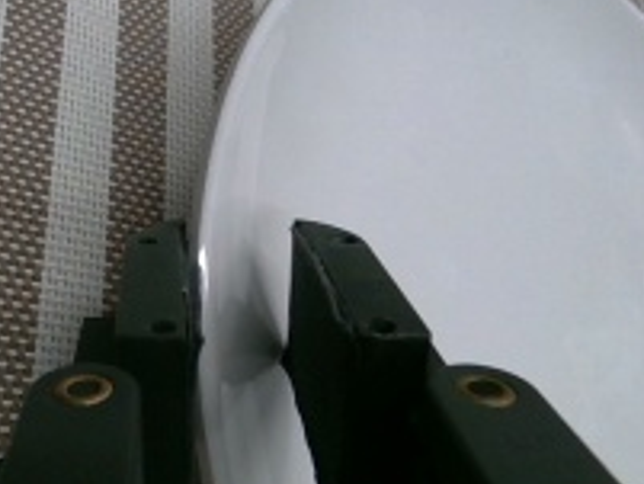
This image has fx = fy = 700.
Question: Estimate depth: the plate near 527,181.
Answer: 19.6 centimeters

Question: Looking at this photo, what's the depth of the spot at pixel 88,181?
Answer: 11.9 centimeters

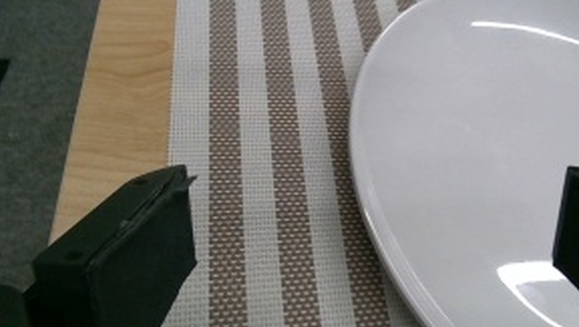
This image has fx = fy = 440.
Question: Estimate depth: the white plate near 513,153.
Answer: 17.5 centimeters

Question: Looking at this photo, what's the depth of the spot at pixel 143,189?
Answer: 8.5 centimeters

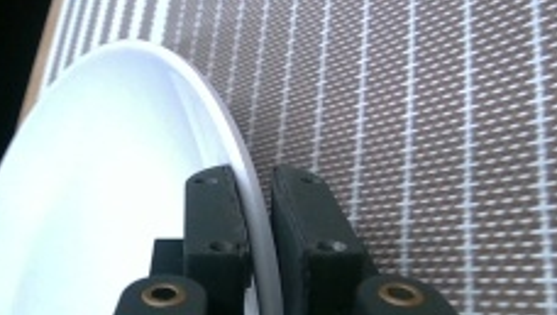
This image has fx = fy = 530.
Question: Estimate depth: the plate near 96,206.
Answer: 19.7 centimeters

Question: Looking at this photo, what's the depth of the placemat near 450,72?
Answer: 11.5 centimeters

